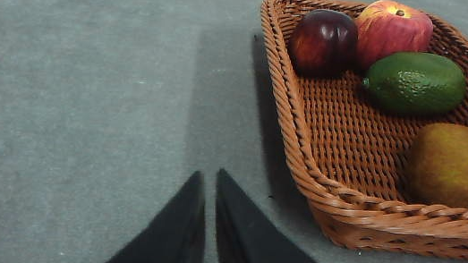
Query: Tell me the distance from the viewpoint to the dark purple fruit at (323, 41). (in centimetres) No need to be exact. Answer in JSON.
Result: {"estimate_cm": 37}
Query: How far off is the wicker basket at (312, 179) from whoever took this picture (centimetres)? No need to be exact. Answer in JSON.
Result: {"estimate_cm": 21}
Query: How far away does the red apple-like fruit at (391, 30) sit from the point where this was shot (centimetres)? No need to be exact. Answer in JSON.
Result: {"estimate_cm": 37}
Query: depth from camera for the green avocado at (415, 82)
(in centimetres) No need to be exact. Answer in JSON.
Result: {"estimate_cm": 33}
